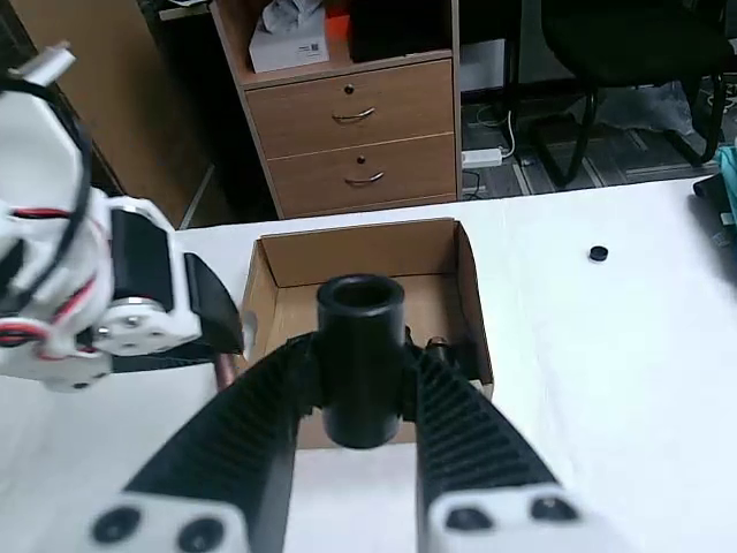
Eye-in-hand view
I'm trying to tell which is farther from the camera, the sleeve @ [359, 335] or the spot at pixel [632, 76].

The spot at pixel [632, 76] is deeper.

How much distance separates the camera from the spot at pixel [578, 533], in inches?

Roughly 2.9 in.

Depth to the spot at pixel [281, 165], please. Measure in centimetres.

It's roughly 146.2 cm from the lens.

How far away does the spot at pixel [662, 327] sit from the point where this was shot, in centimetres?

Roughly 44.0 cm.

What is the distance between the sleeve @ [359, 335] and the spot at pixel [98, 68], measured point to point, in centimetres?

About 152.2 cm, straight-line.

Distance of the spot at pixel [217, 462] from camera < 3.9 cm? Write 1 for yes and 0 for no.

0

